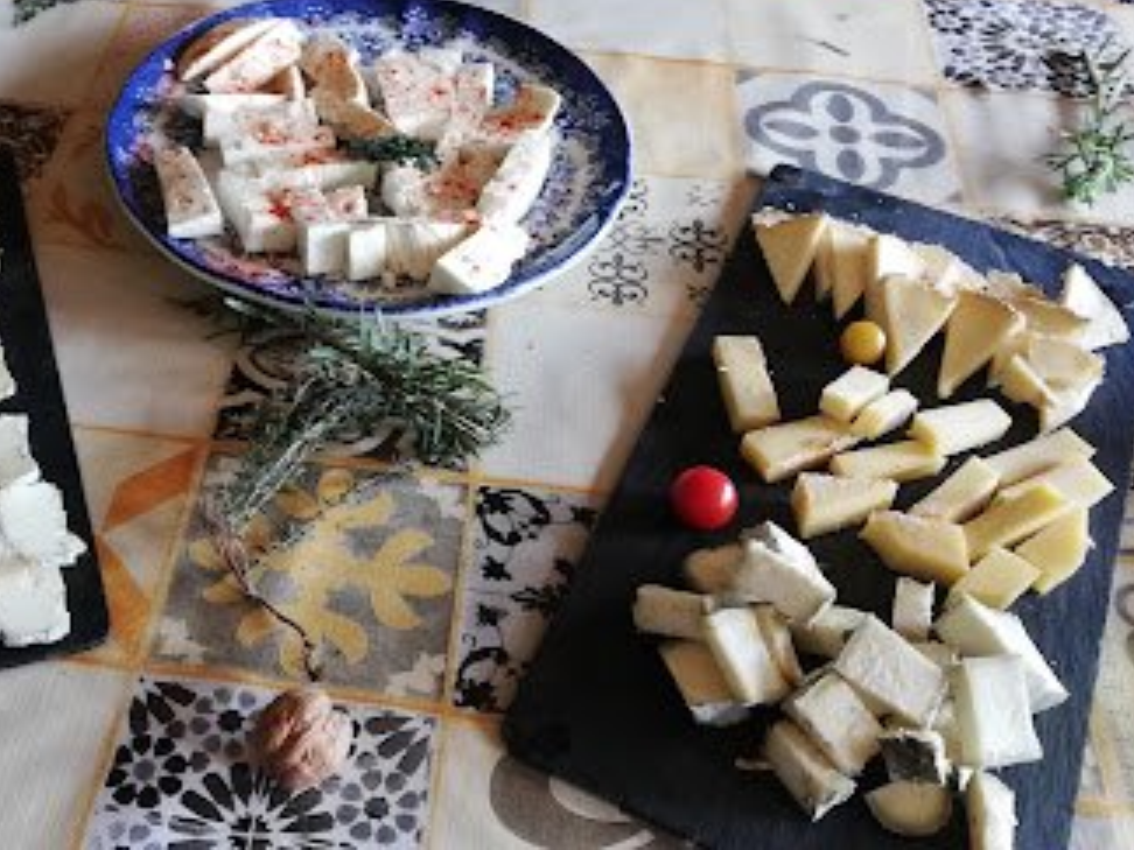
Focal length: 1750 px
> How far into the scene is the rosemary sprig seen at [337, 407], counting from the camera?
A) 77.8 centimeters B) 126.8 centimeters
A)
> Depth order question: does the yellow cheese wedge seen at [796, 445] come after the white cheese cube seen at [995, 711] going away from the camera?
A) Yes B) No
A)
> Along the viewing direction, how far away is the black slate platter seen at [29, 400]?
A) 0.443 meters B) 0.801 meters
B)
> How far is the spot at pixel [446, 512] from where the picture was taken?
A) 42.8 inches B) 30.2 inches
B)
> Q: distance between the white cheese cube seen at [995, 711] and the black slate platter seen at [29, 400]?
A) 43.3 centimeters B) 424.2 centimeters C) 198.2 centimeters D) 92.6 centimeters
A)
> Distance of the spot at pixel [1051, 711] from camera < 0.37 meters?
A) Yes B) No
B)
